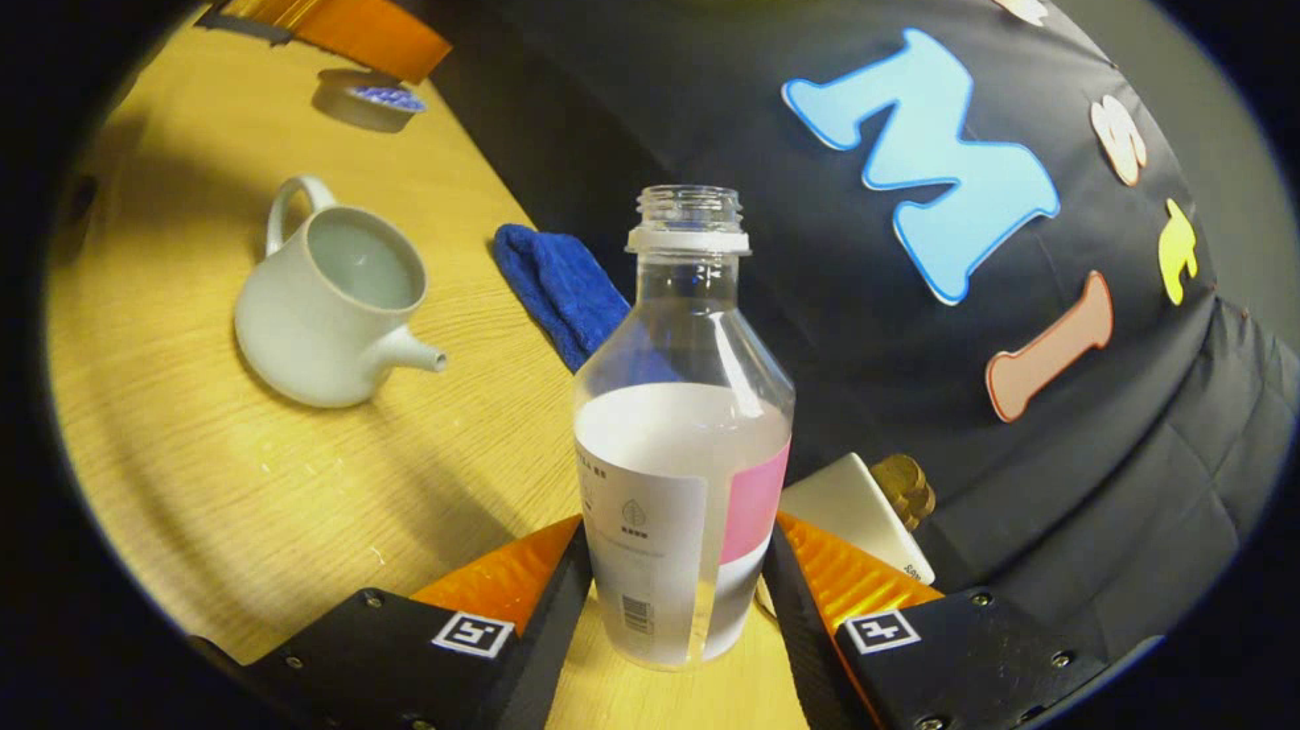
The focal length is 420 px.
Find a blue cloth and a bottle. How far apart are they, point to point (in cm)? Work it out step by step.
Blue cloth: at (556, 277), depth ≈ 38.8 cm
Bottle: at (686, 392), depth ≈ 8.8 cm
Difference across the image ≈ 14.1 cm
Depth difference = 38.8 - 8.8 = 30.0 cm
Total distance = √(difference across the image² + depth difference²) = √(14.1² + 30.0²) = 33.1 cm
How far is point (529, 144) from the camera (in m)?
0.452
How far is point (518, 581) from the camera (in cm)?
8.8
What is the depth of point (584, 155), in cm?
44.6
